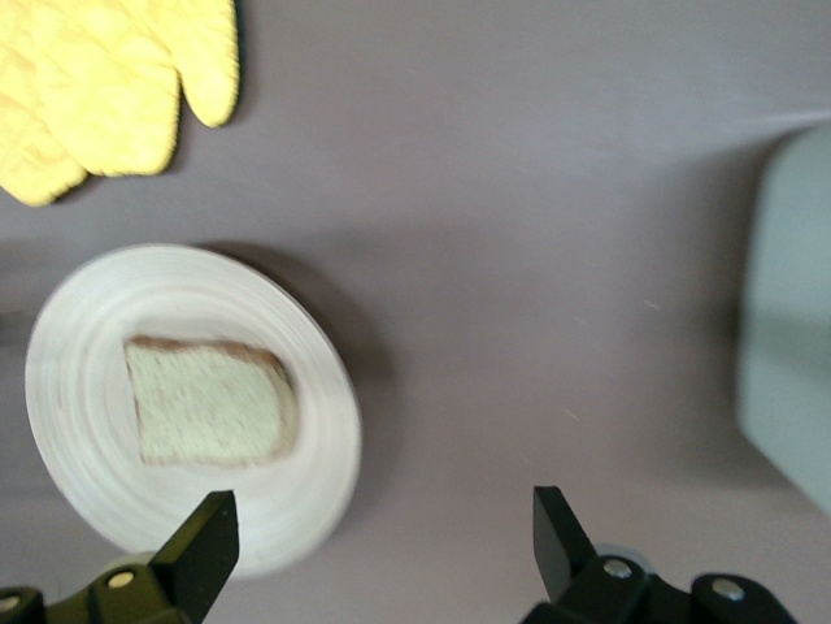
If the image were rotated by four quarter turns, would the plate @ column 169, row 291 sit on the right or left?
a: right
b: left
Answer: b
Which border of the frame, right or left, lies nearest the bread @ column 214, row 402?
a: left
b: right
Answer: a
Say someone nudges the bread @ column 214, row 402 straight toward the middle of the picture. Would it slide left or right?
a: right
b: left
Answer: a
